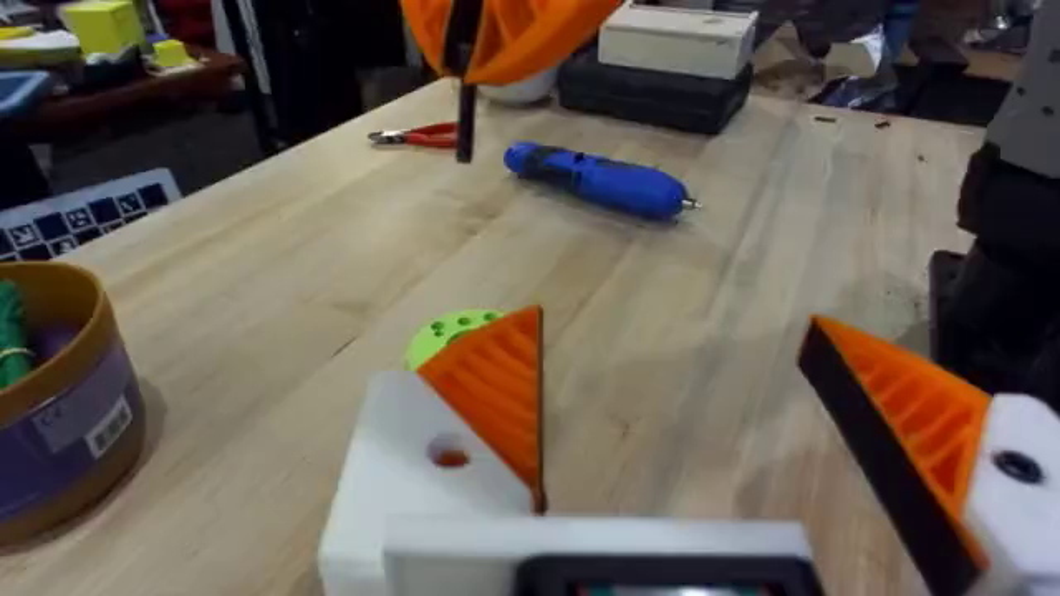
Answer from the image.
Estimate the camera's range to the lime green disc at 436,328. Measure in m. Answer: The depth is 0.433 m.
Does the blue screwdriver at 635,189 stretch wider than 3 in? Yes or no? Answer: No
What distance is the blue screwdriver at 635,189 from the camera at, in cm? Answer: It's about 57.8 cm away.
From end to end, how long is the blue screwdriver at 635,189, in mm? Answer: Somewhere around 217 mm.
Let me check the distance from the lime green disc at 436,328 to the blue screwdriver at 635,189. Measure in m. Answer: Approximately 0.256 m.
